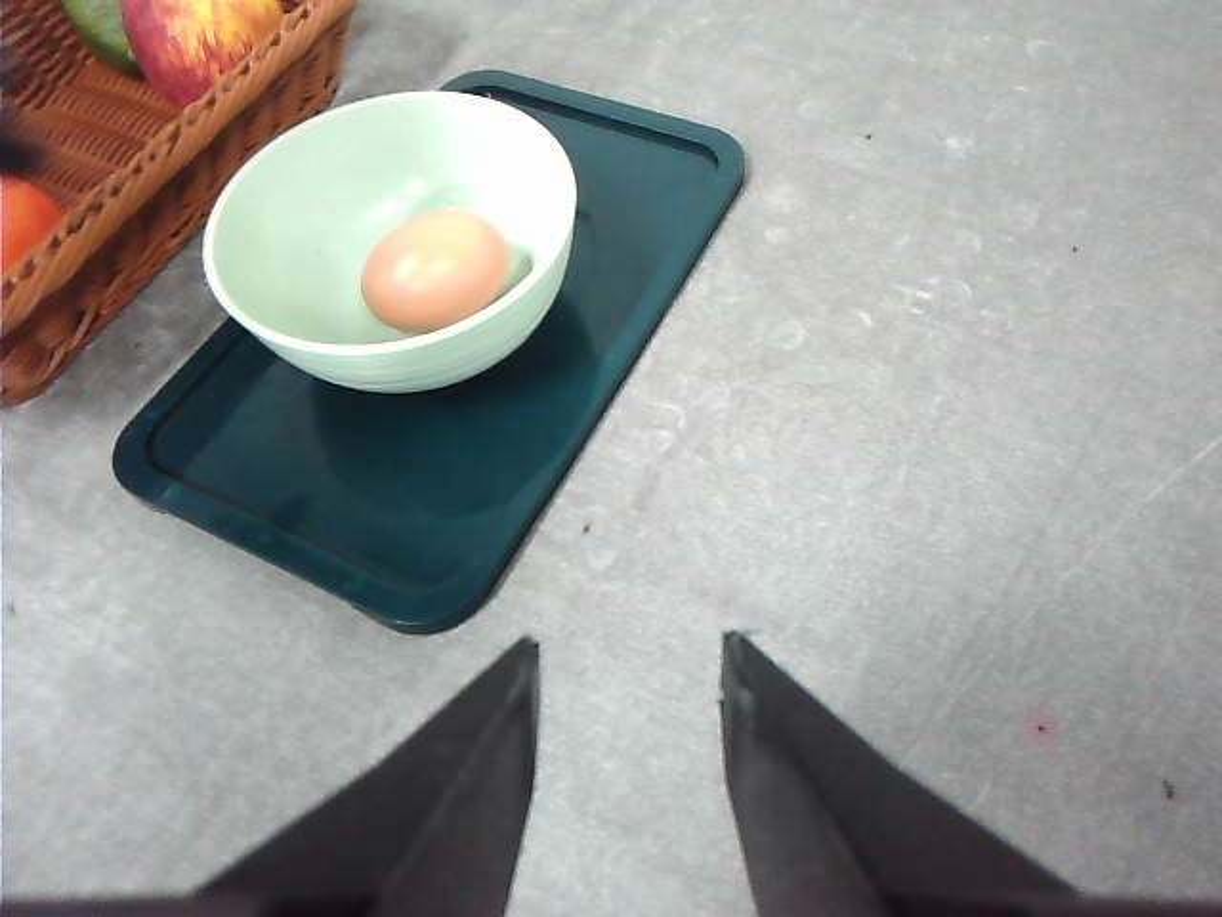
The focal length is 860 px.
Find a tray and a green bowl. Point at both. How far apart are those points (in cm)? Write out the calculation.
Tray: at (401, 501), depth ≈ 31.5 cm
Green bowl: at (302, 211), depth ≈ 34.4 cm
Difference across the image ≈ 12.3 cm
Depth difference = 34.4 - 31.5 = 2.9 cm
Total distance = √(difference across the image² + depth difference²) = √(12.3² + 2.9²) = 12.6 cm
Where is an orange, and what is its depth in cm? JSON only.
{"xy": [31, 214], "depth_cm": 33.2}
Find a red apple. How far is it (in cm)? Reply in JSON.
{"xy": [184, 39], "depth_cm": 37.4}
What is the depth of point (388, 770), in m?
0.086
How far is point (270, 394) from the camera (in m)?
0.345
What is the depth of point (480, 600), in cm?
29.2
